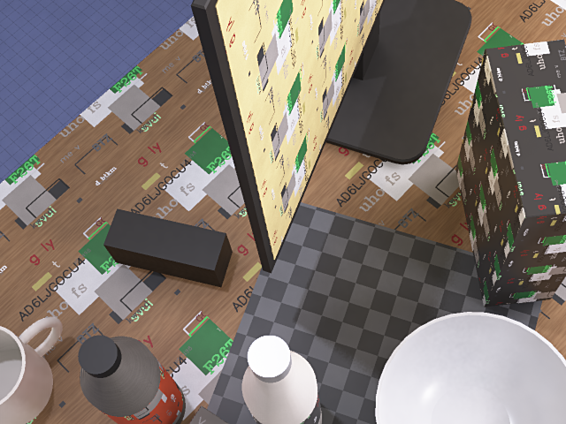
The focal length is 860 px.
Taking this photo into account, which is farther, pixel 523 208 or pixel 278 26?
pixel 523 208

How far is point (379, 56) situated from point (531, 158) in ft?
1.102

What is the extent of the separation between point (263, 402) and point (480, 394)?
0.250 metres

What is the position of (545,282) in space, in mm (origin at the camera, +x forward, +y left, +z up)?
(787, -241, -65)

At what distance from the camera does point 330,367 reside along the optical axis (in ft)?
2.715

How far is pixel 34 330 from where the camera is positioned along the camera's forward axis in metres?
0.794

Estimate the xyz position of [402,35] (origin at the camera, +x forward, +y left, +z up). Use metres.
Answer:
(0.968, -0.135, 0.199)

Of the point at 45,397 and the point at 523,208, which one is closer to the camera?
the point at 523,208

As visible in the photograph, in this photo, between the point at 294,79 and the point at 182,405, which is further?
the point at 182,405

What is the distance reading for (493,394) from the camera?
80.2cm

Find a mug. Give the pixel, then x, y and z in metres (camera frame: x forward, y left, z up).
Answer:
[32,374], at (0.787, 0.230, -0.150)

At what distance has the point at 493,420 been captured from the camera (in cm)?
79.2

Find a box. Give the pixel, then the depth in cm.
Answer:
(517,172), 65.7 cm

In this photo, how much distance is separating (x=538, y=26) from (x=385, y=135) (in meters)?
0.228

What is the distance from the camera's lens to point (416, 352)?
0.787m

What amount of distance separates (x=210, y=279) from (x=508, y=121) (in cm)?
33.9

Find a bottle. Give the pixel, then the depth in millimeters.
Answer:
(128, 382), 671 millimeters

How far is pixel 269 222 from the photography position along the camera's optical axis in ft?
2.250

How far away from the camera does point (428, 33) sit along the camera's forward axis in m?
0.967

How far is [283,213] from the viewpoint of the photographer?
0.726 metres
